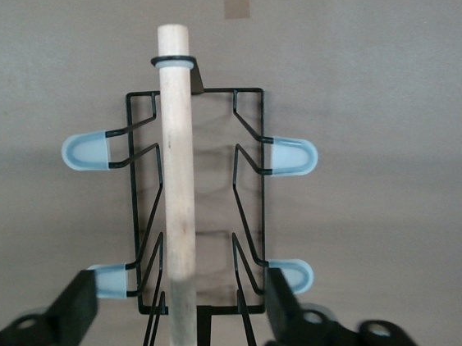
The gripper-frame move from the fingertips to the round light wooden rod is one millimetre left, one hundred fourteen millimetres up and twenty-seven millimetres back.
